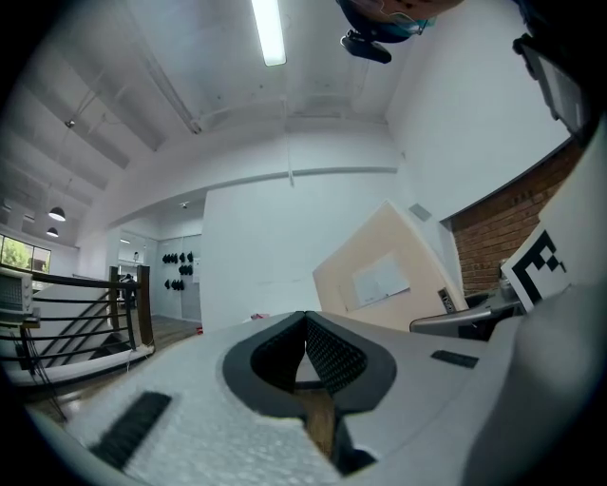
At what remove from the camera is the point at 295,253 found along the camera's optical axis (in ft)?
4.26

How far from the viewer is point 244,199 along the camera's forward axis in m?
1.46

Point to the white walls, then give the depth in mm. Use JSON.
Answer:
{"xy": [256, 236], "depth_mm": 1356}

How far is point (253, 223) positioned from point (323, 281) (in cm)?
124.9

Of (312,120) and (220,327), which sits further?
(312,120)

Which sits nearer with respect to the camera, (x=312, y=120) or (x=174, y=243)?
(x=312, y=120)

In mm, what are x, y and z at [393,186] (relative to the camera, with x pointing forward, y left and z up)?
(1431, -1040, 645)

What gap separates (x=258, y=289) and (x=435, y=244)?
1.79 m

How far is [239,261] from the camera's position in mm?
1304

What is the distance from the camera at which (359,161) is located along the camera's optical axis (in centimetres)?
145.5

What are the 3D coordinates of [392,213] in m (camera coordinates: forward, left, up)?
(0.185, -0.128, 0.042)

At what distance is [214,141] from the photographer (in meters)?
1.68

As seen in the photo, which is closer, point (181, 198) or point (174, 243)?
point (181, 198)

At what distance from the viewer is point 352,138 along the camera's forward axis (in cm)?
154.2

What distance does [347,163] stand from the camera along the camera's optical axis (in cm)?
145.2

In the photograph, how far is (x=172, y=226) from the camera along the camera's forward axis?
3700 mm

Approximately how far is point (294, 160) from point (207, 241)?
51.75 inches

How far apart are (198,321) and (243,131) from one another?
4.45 metres

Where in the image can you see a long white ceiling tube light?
(270,30)
